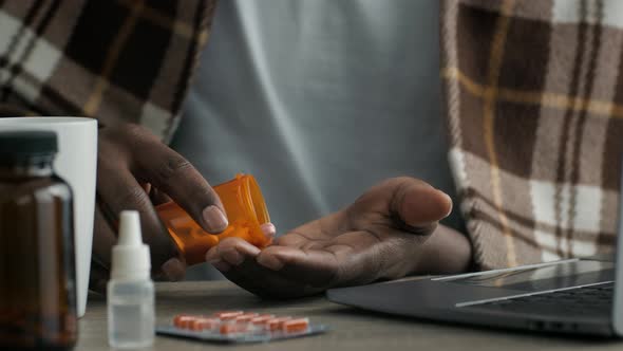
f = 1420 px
nearer the camera, the orange pill bottle at (x=238, y=217) or the blister pack of pills at (x=239, y=328): blister pack of pills
further back: pixel (x=7, y=245) or pixel (x=121, y=80): pixel (x=121, y=80)
which farther pixel (x=448, y=261) or pixel (x=64, y=232): pixel (x=448, y=261)
the white bottle cap at (x=130, y=251) depth from viewpoint (centimetres): 66.8
